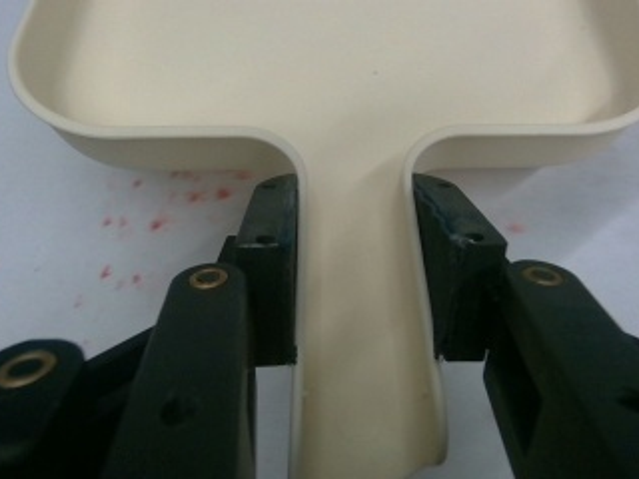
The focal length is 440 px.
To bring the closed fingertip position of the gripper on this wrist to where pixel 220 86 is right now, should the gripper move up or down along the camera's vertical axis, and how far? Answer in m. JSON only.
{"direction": "up", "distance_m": 0.037}

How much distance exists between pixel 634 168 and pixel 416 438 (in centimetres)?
11.6

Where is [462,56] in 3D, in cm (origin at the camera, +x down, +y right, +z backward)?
(-5.1, 4.0, -12.1)

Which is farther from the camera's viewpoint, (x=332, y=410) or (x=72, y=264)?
(x=72, y=264)

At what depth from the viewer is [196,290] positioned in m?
0.07

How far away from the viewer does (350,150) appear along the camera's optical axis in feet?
0.36

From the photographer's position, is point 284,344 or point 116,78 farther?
point 116,78

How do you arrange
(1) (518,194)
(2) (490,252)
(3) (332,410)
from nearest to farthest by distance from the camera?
(2) (490,252) → (3) (332,410) → (1) (518,194)

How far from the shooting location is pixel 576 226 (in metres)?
0.14

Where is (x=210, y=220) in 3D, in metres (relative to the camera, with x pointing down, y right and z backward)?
(-0.006, -0.036, -0.147)

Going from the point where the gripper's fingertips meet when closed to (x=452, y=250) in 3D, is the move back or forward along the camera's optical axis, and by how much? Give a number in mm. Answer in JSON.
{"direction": "back", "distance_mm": 35}

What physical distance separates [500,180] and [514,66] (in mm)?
37

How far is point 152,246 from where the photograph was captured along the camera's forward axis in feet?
0.48

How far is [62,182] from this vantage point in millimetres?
153

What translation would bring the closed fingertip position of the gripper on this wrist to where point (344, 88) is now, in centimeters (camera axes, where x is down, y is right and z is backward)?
(-3.6, -0.1, -0.9)

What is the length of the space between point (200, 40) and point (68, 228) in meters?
0.08

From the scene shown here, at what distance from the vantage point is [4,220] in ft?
0.50

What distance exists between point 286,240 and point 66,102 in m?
0.08

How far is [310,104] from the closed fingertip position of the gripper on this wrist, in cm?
3.3

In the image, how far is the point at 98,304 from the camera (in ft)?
0.47

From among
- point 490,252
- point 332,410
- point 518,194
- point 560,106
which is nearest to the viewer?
point 490,252

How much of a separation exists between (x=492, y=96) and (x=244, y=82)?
0.218 ft

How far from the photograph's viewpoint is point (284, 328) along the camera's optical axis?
0.247 ft

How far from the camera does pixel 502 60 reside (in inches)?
4.69

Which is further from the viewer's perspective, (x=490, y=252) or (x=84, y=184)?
(x=84, y=184)

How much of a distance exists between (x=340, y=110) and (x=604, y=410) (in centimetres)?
9.0

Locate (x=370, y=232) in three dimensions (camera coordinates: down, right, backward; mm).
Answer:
(-2, 12, -103)
